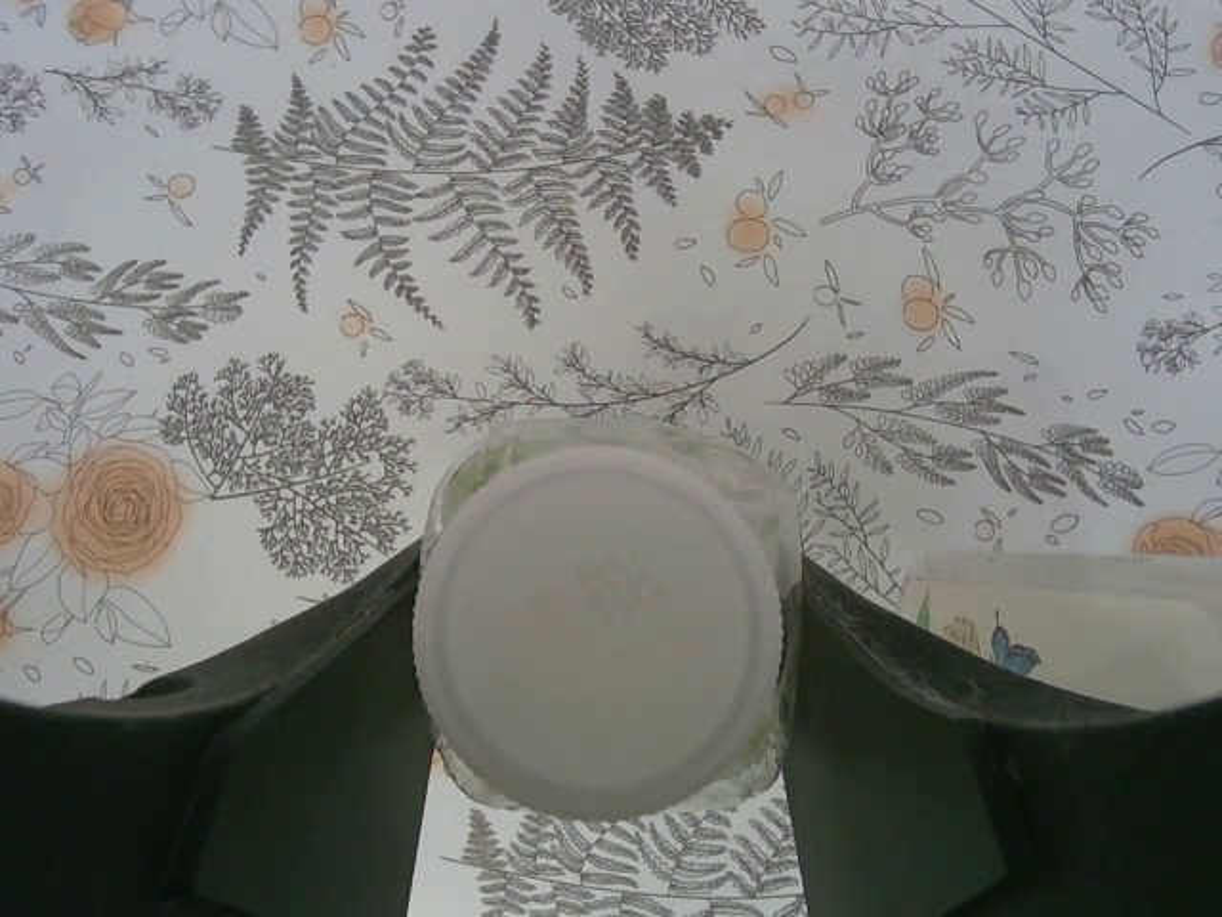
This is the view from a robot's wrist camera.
How wide must the gripper open to fit around the white cap at <600, 600>? Answer: Around 0.049 m
Find the depth of the white cap at <600, 600>. Answer: Around 0.100 m
